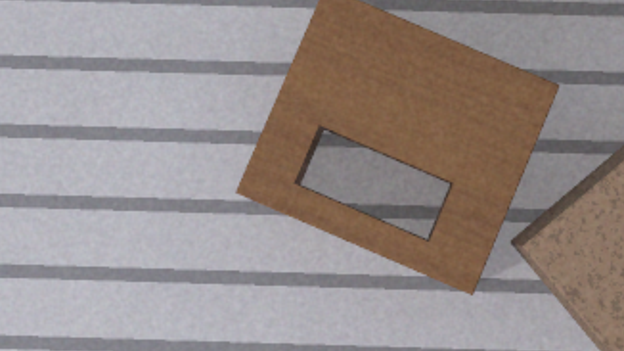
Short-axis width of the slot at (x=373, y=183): 19 millimetres
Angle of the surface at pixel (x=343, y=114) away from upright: 90 deg
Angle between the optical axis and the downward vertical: 3 deg
